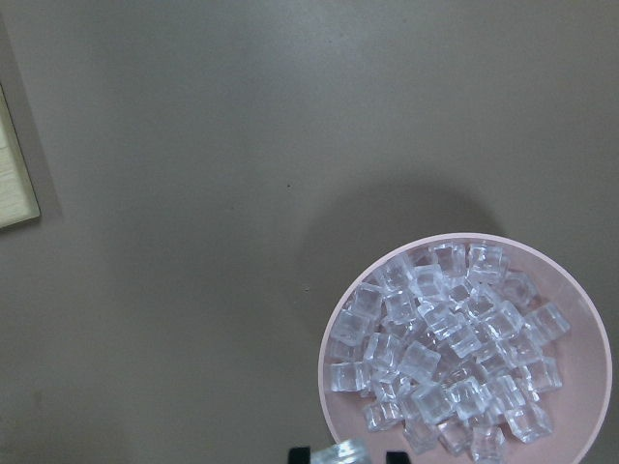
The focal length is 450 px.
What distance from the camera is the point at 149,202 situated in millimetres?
407

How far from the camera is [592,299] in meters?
0.393

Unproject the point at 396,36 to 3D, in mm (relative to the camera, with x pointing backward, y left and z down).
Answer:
(-387, -74, -168)

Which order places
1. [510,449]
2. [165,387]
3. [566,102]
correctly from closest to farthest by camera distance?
1. [510,449]
2. [566,102]
3. [165,387]

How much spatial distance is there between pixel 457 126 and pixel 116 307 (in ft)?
1.147

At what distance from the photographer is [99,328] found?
0.417 m

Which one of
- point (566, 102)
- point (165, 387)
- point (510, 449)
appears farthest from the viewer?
point (165, 387)

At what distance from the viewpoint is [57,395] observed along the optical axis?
0.423 meters

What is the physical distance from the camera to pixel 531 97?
384 mm

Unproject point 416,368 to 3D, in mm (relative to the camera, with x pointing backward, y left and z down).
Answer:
(-344, -81, 106)

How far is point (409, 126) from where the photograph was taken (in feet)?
1.284

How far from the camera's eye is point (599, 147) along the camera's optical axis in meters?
0.384

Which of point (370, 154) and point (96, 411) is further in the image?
point (96, 411)

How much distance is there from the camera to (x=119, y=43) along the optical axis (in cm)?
39.9

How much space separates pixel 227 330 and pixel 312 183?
0.510 feet

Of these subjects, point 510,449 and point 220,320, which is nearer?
point 510,449

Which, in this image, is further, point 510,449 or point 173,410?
point 173,410

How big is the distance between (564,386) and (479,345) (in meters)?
0.072

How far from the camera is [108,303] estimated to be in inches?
16.35

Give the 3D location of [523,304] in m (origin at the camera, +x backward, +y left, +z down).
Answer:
(-0.344, -0.164, 0.057)

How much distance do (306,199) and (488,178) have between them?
161mm

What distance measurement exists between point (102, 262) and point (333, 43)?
0.288m

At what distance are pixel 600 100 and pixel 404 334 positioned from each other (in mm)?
263
